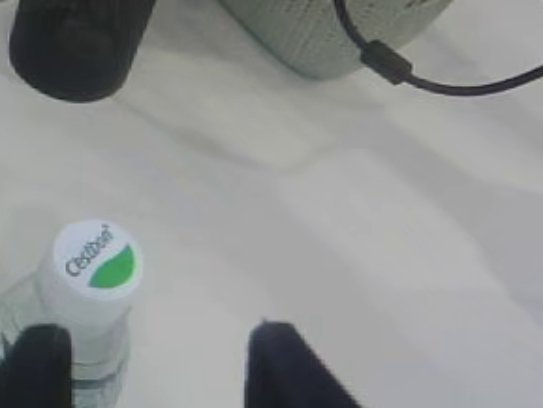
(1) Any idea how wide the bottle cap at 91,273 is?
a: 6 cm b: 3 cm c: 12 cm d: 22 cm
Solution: b
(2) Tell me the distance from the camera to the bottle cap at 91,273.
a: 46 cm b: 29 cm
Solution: b
